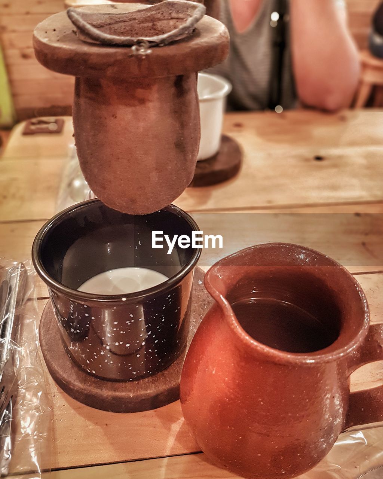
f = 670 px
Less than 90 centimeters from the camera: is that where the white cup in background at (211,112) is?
Yes.
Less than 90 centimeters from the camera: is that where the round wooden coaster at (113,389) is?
Yes.
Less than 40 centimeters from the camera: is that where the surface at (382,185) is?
No.
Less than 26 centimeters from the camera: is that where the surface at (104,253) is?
No.
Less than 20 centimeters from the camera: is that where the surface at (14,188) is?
No.
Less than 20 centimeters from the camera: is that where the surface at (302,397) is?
No.
